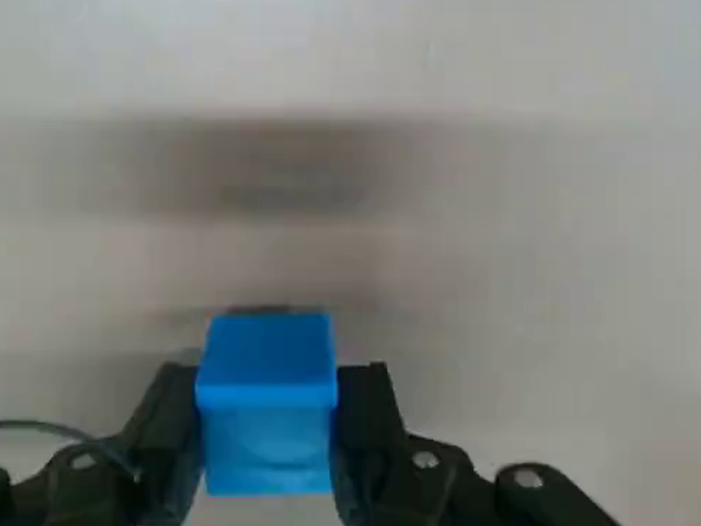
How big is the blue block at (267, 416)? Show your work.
Real span ≈ 4.5 cm
Endpoints: (267, 314), (267, 493)
Span in the image = 493 − 314 = 179 px
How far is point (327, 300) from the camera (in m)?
0.178
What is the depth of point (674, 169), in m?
0.174
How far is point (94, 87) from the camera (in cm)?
15.5
